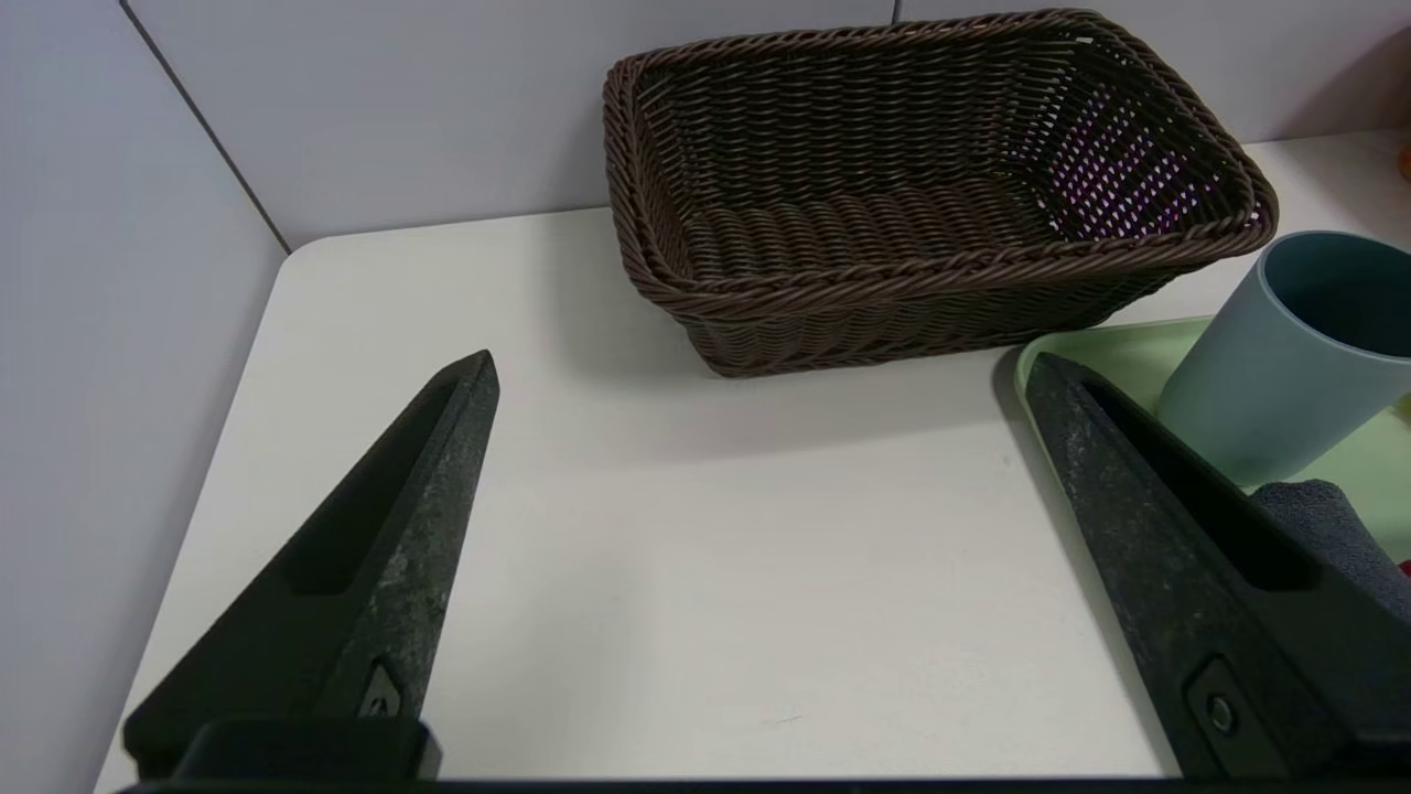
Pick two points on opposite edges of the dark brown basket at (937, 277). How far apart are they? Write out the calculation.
Real span ≈ 29.6 cm
Edges: (614, 220), (1246, 153)
Apparent span = √((1246 − 614)² + (220 − 153)²) = 636 px
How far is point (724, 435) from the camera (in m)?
0.37
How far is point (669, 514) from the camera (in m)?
0.34
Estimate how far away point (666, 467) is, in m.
0.36
